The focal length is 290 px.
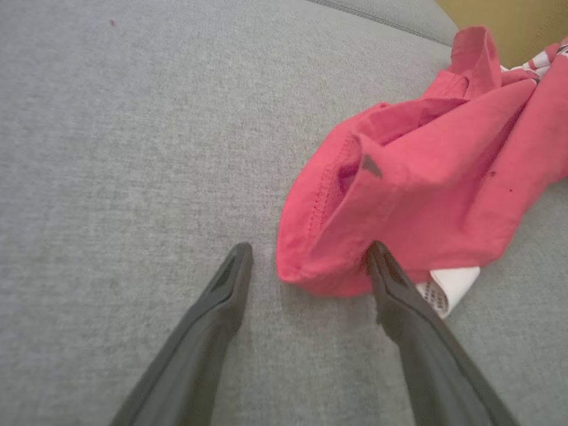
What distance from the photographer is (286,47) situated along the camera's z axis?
0.612 feet

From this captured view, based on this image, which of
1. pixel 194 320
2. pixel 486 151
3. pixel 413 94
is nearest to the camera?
pixel 194 320

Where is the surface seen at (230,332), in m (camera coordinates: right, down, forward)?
(-0.014, 0.032, 0.079)

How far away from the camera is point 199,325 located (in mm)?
71

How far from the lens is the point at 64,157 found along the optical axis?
104 mm

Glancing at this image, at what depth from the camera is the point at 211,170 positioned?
0.12 meters

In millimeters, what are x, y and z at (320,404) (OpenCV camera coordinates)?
(11, 57, 85)

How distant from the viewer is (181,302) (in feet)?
0.29

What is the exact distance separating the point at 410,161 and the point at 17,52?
174 millimetres

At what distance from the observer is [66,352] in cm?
7.7

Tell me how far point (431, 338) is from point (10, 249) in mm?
116

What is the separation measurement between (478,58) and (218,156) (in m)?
0.18

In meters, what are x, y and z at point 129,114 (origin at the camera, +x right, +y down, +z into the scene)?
(-0.064, -0.041, 0.121)

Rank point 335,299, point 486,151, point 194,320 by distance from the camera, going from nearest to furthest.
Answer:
point 194,320 → point 335,299 → point 486,151

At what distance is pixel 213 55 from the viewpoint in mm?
161

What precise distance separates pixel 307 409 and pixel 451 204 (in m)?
0.10

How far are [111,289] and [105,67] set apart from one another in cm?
10.6

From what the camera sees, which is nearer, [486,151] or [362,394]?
[362,394]

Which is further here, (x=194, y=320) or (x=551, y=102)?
(x=551, y=102)

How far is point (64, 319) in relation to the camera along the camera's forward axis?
0.08 m

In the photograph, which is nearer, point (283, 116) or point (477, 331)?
point (477, 331)

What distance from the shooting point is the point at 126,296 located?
87 millimetres

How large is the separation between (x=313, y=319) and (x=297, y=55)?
165 millimetres
